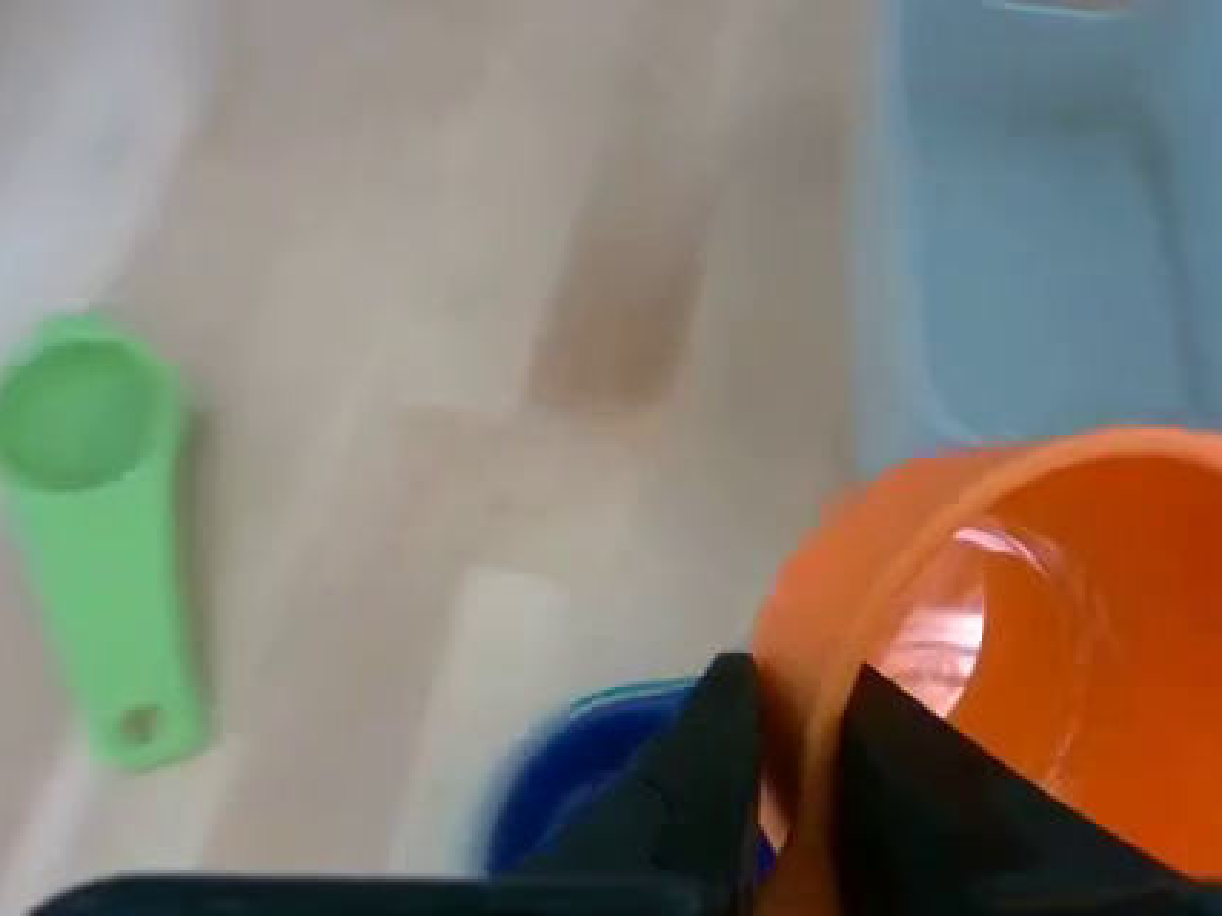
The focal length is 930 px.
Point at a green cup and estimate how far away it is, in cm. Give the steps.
Pixel: (75, 430)
Endpoints: (40, 327), (206, 738)
Size in the image = √((206 − 40)² + (738 − 327)²) = 443 px
True size ≈ 13.2 cm
Depth = focal length × true size / size in the image = 930 × 13.2 / 443 = 27.7 cm
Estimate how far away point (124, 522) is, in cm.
25.6
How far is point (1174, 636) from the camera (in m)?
0.12
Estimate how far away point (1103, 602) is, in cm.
13.1
